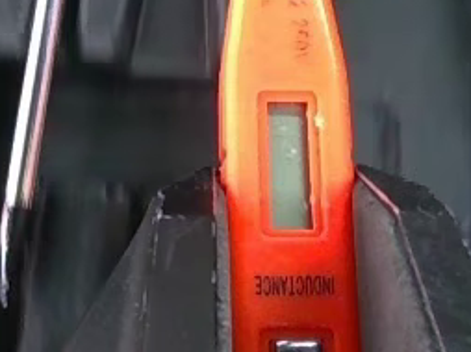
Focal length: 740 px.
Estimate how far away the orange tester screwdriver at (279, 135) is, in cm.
9.2
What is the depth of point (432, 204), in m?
0.083
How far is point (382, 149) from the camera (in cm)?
12.6
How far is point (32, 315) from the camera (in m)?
0.108
